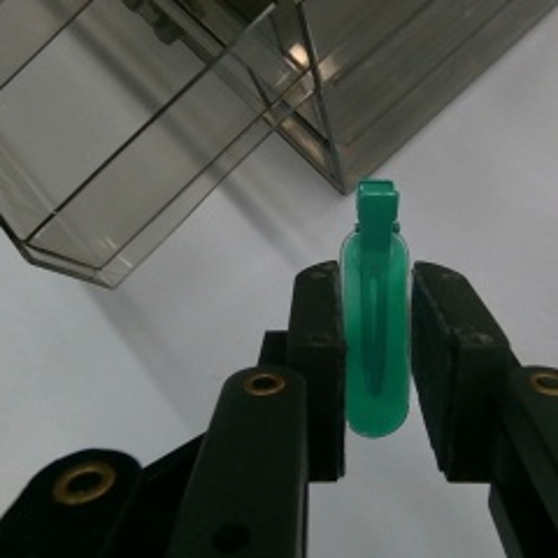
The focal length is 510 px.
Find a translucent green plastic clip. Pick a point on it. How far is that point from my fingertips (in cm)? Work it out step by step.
Where the fingertips would meet: pixel (376, 308), depth ≈ 11.2 cm
Translucent green plastic clip: pixel (375, 333), depth ≈ 9.7 cm
Forward = object depth − fingertip depth = 9.7 − 11.2 = -1.5 cm
Right of the fingertips ≈ -0.1 cm
Down from the fingertips ≈ 0.4 cm
Total distance = √(forward² + right² + down²) = √((-1.5)² + (-0.1)² + 0.4²) = 1.6 cm
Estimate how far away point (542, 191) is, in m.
0.193
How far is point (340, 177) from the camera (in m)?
0.188
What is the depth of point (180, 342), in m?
0.199
